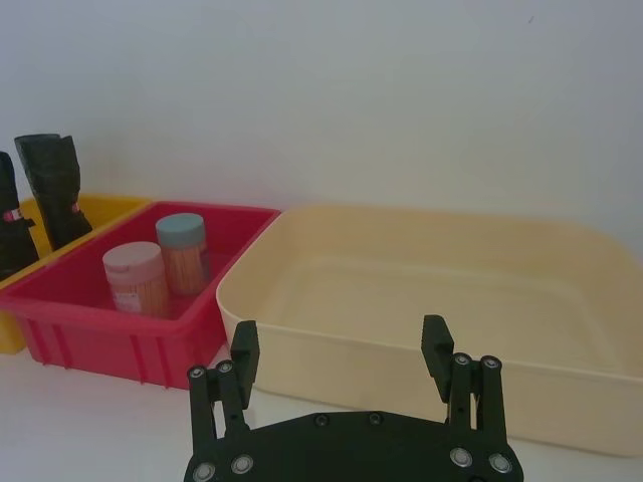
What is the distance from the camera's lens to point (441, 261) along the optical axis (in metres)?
0.48

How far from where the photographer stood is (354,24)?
0.41 m

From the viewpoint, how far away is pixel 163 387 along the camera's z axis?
335 mm

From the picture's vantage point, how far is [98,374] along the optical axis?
34.3 cm

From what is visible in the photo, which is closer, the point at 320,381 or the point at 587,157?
the point at 320,381

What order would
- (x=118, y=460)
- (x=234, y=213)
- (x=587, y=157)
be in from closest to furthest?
(x=118, y=460) → (x=587, y=157) → (x=234, y=213)

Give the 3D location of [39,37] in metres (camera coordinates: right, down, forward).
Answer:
(-0.362, -0.260, 0.500)

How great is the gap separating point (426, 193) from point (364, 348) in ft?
0.89

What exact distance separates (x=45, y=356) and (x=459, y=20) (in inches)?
19.63

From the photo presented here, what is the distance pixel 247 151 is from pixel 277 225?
13.2 cm

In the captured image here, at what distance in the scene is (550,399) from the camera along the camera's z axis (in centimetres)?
25.3

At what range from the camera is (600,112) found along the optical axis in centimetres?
39.0

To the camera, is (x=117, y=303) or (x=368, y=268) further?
(x=368, y=268)

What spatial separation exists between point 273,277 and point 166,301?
11.5 cm

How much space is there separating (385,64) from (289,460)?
415 millimetres

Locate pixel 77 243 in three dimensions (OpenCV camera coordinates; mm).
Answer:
(-252, 2, 402)

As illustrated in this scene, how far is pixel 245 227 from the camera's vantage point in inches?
20.02

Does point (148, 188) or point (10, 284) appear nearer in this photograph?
point (10, 284)

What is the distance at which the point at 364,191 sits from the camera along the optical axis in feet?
1.64

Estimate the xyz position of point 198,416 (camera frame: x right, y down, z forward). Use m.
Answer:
(-0.040, 0.057, 0.127)

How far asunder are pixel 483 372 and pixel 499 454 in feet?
0.14

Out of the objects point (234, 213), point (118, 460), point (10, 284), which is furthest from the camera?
point (234, 213)

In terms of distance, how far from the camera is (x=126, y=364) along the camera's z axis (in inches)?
12.91
